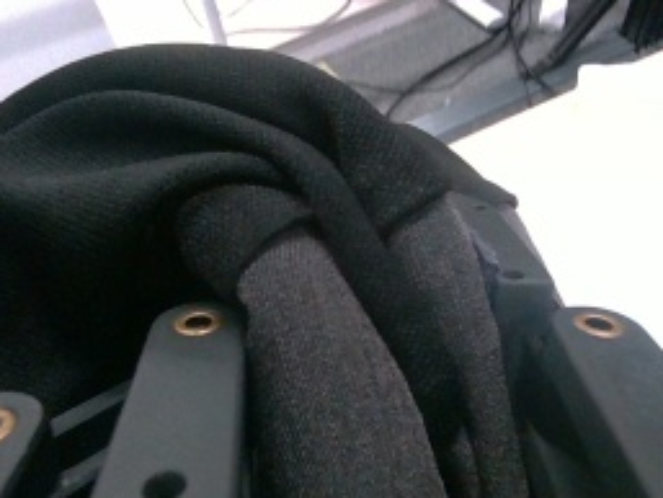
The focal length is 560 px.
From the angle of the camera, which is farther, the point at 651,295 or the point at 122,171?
the point at 651,295

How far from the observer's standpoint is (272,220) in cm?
8.2

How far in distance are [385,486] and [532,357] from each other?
2.9 cm

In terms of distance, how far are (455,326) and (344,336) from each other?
0.018m

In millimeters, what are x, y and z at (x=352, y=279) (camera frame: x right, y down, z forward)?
(3, 4, 81)

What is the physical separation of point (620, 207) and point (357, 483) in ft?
1.329

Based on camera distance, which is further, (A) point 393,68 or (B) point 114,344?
(A) point 393,68

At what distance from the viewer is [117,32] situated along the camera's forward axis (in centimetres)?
160.0

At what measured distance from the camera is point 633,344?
72 millimetres

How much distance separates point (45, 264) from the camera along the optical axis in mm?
86

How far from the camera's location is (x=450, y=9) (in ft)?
5.875

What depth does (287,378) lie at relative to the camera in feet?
0.231

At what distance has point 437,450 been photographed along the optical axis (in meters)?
0.078

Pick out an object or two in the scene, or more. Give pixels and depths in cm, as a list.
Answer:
- dark cloth (210, 238): 8.2 cm

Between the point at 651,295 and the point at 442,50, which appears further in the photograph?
the point at 442,50

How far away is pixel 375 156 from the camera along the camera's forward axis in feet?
0.298

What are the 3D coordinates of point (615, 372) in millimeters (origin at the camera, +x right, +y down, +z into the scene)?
(34, 15, 66)

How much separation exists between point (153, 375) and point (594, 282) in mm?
365
